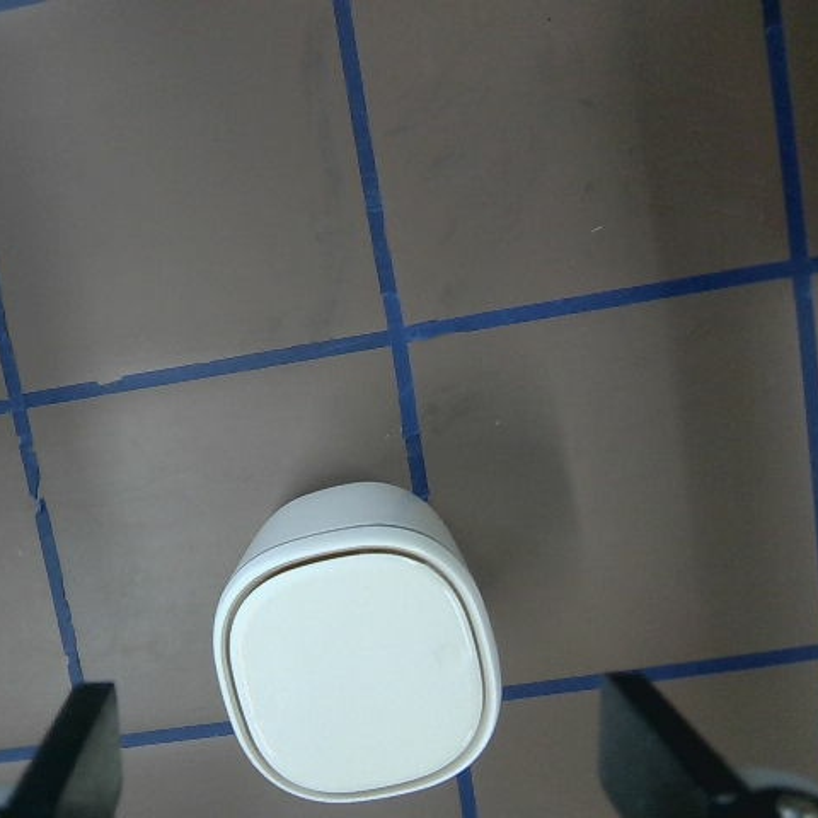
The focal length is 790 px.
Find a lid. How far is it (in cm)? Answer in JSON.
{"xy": [357, 685], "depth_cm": 36.4}
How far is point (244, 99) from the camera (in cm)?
46.2
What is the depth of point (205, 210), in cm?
47.3
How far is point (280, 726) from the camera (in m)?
0.369
